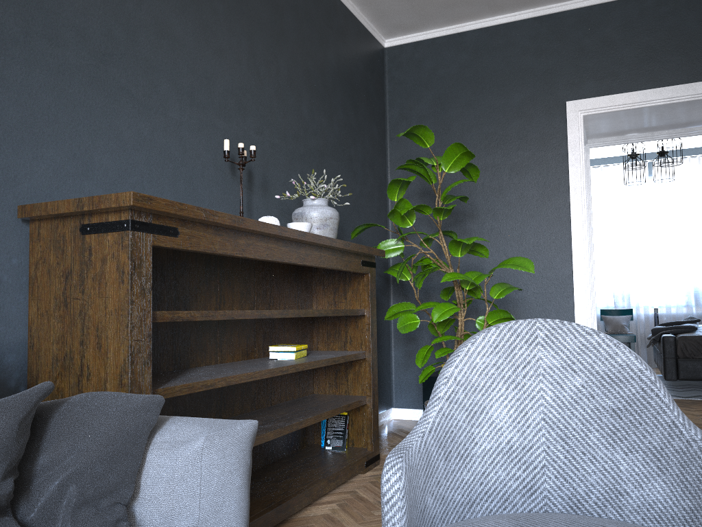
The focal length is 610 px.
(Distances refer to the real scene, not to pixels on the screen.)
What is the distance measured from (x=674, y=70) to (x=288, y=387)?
326cm

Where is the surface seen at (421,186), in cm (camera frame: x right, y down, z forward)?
(55, -67, 472)

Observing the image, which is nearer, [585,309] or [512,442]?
[512,442]

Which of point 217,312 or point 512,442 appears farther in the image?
point 217,312

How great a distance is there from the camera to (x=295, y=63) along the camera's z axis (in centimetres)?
351

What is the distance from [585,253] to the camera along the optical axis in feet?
13.7

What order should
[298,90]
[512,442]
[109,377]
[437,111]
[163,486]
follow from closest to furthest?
[163,486], [512,442], [109,377], [298,90], [437,111]

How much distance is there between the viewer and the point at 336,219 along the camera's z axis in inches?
120

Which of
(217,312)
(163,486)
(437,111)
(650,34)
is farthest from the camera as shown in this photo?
(437,111)

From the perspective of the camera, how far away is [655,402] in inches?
47.0

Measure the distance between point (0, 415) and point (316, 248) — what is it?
178cm

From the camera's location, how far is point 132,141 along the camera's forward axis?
7.55ft

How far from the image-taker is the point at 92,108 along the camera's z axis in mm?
2133

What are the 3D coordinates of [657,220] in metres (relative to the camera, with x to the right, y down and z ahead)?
(4.09, -0.70, 8.13)

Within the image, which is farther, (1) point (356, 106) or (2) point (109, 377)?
(1) point (356, 106)

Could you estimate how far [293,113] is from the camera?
3.46 metres

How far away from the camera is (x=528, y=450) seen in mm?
1304

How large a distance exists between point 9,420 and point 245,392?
1829mm

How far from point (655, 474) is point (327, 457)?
83.9 inches

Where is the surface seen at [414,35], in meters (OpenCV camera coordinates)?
(0.50, -1.87, 4.78)

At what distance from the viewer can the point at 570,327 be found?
4.39ft

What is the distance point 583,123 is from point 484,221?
107 centimetres

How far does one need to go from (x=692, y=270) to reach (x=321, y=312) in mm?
6831
